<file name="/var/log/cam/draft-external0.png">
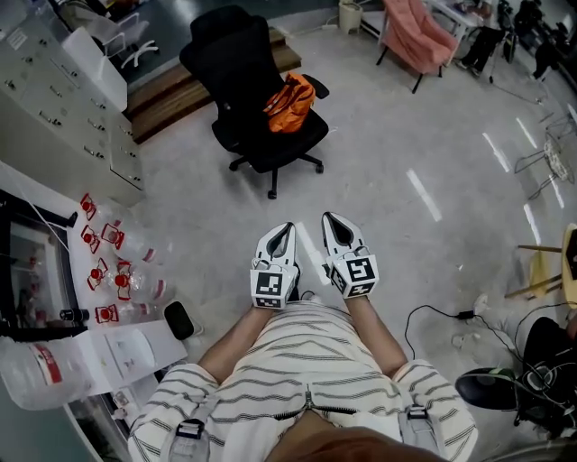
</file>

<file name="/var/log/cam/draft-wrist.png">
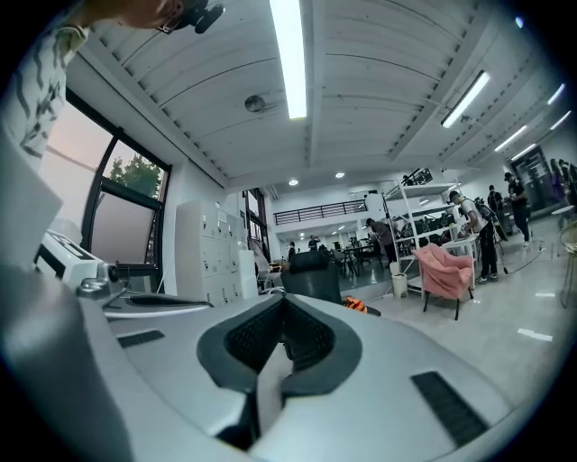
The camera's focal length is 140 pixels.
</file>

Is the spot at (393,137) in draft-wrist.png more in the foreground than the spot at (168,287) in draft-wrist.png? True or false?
false
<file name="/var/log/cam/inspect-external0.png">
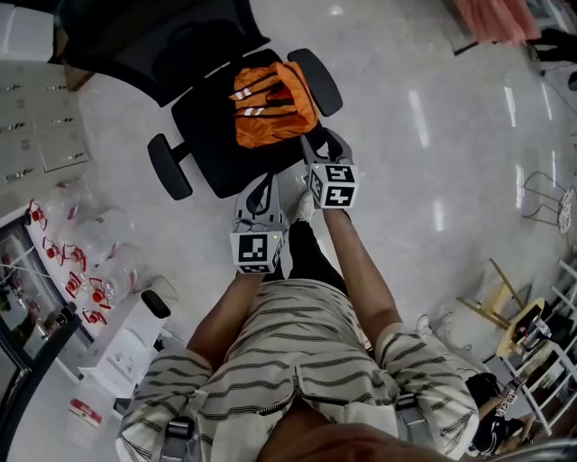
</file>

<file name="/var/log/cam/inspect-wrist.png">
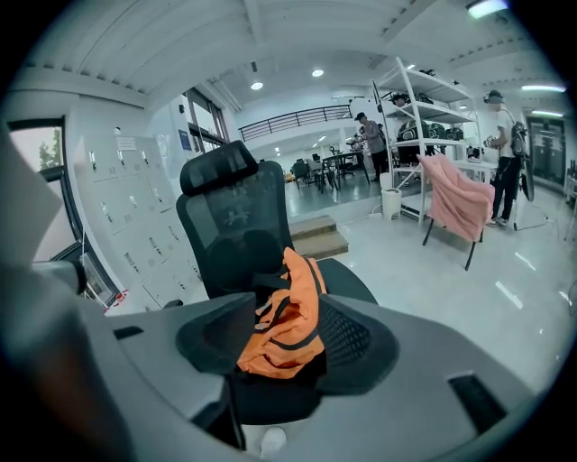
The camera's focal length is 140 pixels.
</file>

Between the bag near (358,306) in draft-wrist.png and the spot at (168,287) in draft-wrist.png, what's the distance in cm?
about 194 cm
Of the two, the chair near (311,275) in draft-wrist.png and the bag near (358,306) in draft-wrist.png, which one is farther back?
the chair
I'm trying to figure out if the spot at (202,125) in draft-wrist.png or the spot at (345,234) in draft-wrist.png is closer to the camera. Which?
the spot at (202,125) in draft-wrist.png
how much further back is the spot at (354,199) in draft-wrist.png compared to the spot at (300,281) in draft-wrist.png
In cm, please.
about 384 cm
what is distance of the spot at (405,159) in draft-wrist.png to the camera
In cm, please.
about 242 cm
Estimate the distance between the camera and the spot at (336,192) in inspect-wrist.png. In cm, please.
about 259 cm
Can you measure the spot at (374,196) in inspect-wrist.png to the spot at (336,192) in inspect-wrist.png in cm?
about 86 cm
